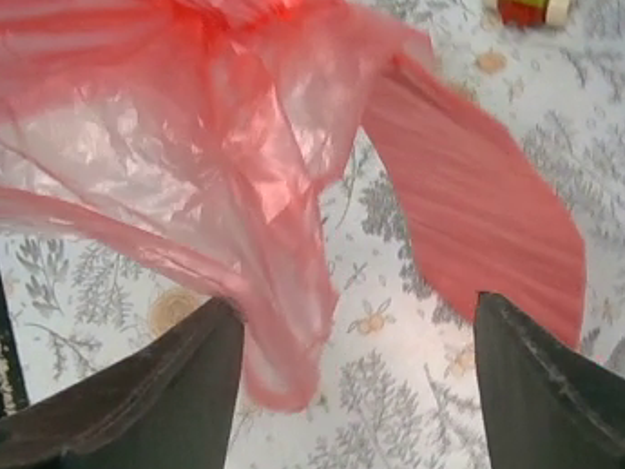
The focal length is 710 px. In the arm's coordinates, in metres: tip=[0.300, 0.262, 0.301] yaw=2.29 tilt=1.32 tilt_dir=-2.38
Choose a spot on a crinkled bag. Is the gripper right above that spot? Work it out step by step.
Crinkled bag: at (48, 37)
Going straight down, the gripper lands at: (462, 465)
Gap right in the image ≈ -0.085 m
Gap up in the image ≈ 0.081 m
Image right, in the arm's axes = (cos(yaw), sin(yaw)) = (cos(2.29), sin(2.29)) = (-0.659, 0.752)
Image up, in the arm's axes = (-sin(yaw), cos(yaw)) = (-0.752, -0.659)
Move = gap right * image right + gap up * image up = -0.085 * (-0.659, 0.752) + 0.081 * (-0.752, -0.659) = (-0.005, -0.117) m
New position = tip + move = (0.300, 0.262) + (-0.005, -0.117) = (0.295, 0.145) m
Length of the move = sqrt((-0.005)^2 + (-0.117)^2) = 0.117 m
Lined up (within 0.02 m)? 0.117 >= 0.02, so no
